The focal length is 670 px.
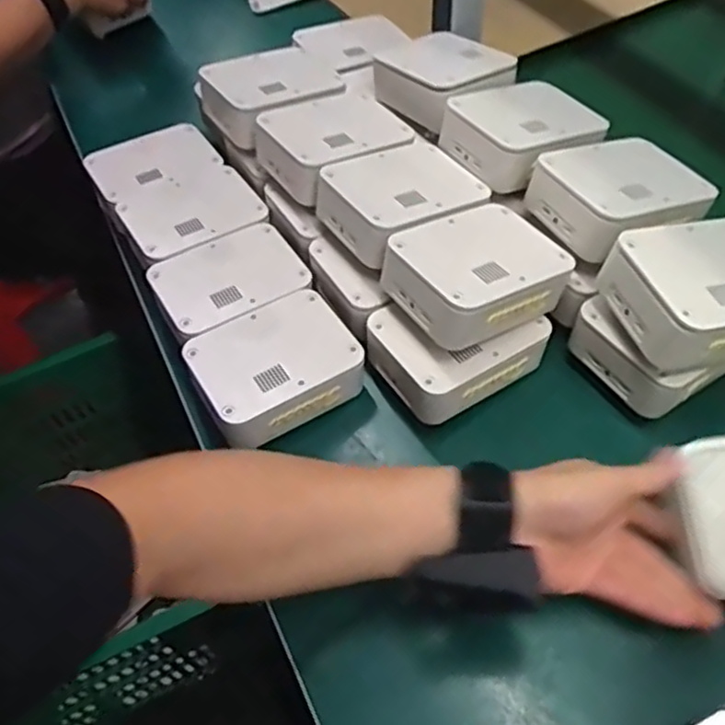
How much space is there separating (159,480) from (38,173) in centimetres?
85.0

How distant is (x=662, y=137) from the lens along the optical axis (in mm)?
784

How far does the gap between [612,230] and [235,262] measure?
323 millimetres

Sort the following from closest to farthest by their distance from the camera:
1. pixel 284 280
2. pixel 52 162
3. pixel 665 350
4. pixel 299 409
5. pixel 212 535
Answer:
pixel 212 535
pixel 665 350
pixel 299 409
pixel 284 280
pixel 52 162

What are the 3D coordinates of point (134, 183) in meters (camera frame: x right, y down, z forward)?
(-0.234, -0.184, 0.687)

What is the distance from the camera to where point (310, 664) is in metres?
0.482

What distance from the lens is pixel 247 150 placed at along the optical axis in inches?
26.28

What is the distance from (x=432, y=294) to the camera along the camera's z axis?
1.624 feet

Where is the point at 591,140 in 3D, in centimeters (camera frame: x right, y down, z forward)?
(20.1, -19.6, 58.9)

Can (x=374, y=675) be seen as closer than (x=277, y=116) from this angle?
Yes

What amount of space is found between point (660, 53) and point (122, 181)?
66.1cm

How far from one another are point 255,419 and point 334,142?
0.265 meters

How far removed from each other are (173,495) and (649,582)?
0.306 meters

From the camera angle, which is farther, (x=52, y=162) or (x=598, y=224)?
(x=52, y=162)

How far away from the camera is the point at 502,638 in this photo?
482 mm

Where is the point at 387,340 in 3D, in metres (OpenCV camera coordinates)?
(0.020, -0.017, 0.534)

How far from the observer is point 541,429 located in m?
0.619

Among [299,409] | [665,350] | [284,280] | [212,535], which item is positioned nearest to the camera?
[212,535]

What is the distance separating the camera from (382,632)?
0.492 metres

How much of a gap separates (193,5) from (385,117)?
0.562 meters

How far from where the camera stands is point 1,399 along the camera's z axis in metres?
1.038

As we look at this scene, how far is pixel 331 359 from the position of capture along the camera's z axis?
1.768 feet

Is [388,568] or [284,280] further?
[284,280]
